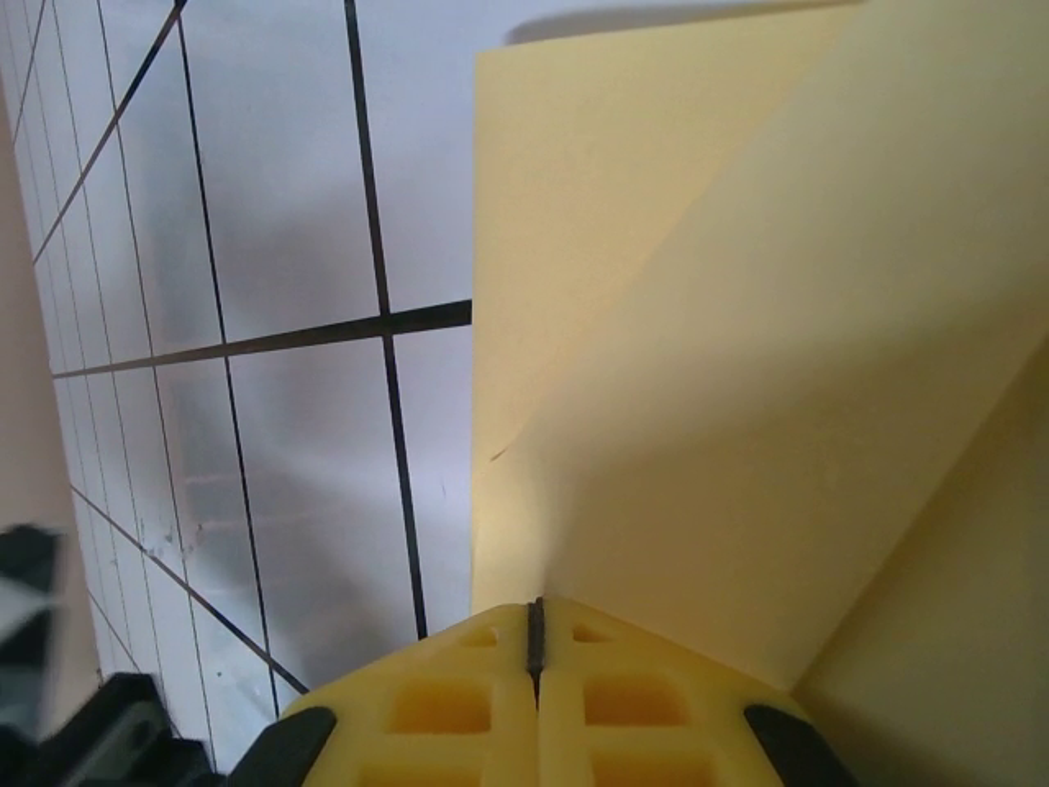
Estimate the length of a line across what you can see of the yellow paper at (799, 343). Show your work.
Real size ≈ 6.6 cm
Endpoints: (476, 343), (1036, 343)
Size in the image = 1036 - 476 = 560 px
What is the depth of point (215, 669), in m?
0.27
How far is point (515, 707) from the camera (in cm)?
6.4
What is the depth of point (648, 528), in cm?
7.9
